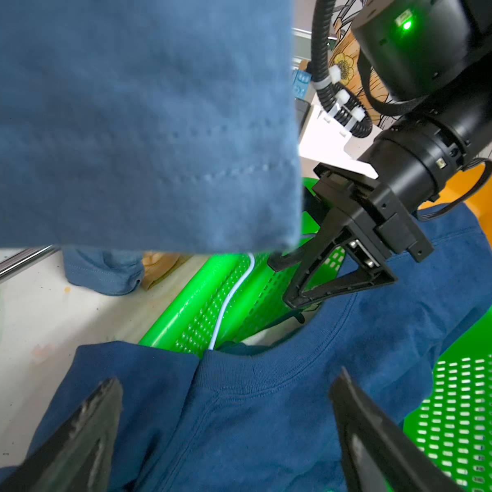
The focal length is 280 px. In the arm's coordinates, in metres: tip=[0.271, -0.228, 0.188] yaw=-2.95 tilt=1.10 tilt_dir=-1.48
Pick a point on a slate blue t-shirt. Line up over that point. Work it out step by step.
Slate blue t-shirt: pixel (228, 422)
Where the gripper would land: (202, 419)
Gap right in the image ≈ 0.017 m
Gap up in the image ≈ -0.001 m
Image right, in the arm's axes = (cos(yaw), sin(yaw)) = (cos(-2.95), sin(-2.95)) = (-0.982, -0.190)
Image up, in the arm's axes = (-sin(yaw), cos(yaw)) = (0.190, -0.982)
Move = gap right · image right + gap up · image up = 0.017 · (-0.982, -0.190) + (-0.001) · (0.190, -0.982) = (-0.017, -0.002) m
Target = tip + move = (0.271, -0.228) + (-0.017, -0.002) = (0.254, -0.230) m
Distance to move = √((-0.017)² + (-0.002)²) = 0.017 m
Lined up before the move (within 0.02 m)? 0.017 < 0.02, so yes
